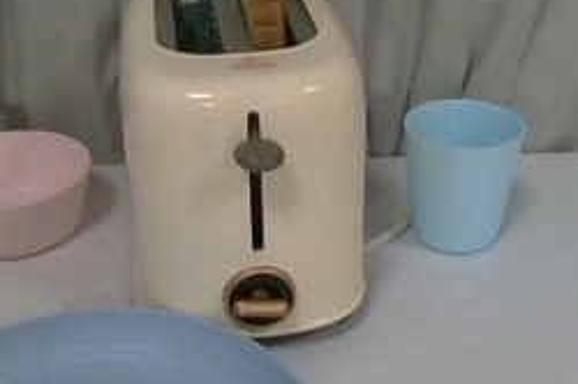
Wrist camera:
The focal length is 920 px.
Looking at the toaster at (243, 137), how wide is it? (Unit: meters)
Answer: About 0.126 meters.
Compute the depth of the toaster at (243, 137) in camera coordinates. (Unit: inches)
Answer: About 18.0 inches.
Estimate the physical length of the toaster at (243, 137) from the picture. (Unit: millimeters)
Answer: About 189 millimeters.
